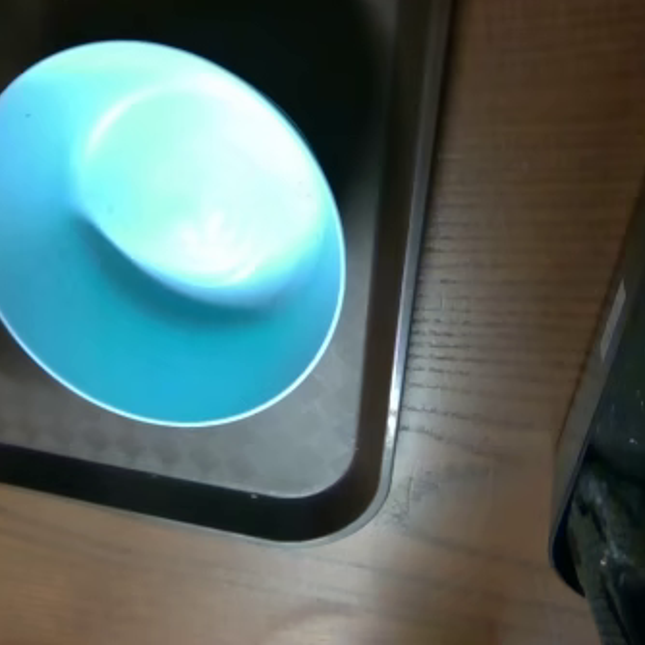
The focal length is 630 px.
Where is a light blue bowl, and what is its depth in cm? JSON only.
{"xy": [184, 352], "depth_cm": 22.9}
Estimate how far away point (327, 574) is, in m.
0.289
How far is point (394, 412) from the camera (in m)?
0.228
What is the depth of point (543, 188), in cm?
19.2
